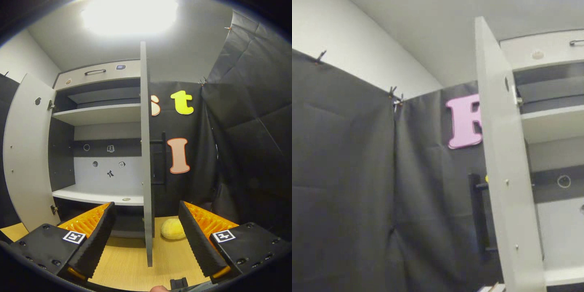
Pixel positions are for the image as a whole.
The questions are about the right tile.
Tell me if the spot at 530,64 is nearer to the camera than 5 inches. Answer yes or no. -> no
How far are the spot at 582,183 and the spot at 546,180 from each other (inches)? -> Straight line: 1.9 inches.
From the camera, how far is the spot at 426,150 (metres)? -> 0.515 metres from the camera.
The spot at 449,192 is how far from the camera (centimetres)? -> Estimated at 47.3 centimetres.
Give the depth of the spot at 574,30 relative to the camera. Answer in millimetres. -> Approximately 223 millimetres.
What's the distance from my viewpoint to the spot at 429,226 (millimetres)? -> Estimated at 470 millimetres.
